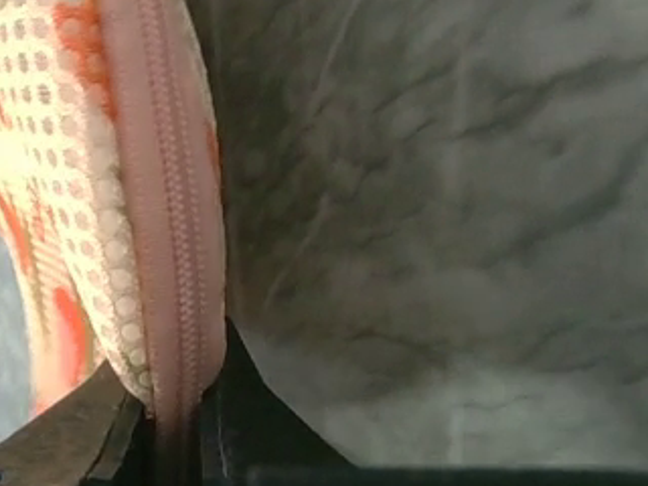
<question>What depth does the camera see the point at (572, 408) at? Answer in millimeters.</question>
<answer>133 millimeters.</answer>
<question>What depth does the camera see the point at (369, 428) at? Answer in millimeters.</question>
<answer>179 millimeters.</answer>
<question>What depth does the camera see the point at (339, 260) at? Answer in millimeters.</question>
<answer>172 millimeters.</answer>
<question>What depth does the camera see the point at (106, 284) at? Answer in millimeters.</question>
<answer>109 millimeters.</answer>
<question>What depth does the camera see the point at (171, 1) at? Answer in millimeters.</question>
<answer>111 millimeters.</answer>
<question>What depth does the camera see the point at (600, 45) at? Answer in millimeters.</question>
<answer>112 millimeters.</answer>
